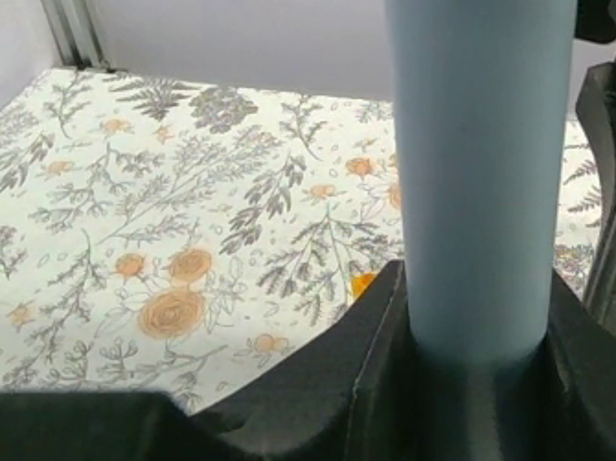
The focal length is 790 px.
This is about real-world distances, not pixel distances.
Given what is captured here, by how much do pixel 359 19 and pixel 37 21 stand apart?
0.941 ft

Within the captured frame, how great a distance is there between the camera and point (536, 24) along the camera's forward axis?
0.069 meters

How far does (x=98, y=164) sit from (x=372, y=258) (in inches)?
9.36

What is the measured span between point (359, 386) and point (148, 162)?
56.4cm

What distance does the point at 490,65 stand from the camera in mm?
71

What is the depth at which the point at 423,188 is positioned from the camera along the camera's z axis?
0.279 feet

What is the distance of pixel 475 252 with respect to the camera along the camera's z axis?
88 millimetres

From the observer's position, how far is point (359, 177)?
23.30 inches

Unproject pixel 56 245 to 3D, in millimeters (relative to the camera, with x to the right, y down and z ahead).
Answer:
(-163, 8, 581)

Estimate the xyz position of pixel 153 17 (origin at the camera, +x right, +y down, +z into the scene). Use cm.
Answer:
(-13.7, -19.7, 75.8)

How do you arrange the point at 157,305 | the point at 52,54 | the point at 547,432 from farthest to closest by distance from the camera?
1. the point at 52,54
2. the point at 157,305
3. the point at 547,432

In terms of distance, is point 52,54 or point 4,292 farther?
point 52,54

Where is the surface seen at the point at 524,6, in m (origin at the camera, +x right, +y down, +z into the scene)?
(0.019, -0.020, 0.067)

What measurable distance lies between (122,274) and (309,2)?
29.4 cm

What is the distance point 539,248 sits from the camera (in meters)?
0.090

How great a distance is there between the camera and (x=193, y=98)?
2.277ft

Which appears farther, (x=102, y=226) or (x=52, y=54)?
(x=52, y=54)

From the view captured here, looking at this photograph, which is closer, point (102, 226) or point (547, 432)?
point (547, 432)

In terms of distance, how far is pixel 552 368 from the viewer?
0.097 metres

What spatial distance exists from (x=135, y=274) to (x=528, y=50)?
0.496m

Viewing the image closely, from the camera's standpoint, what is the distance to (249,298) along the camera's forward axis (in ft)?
1.705

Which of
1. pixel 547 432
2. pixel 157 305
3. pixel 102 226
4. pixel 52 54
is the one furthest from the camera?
pixel 52 54
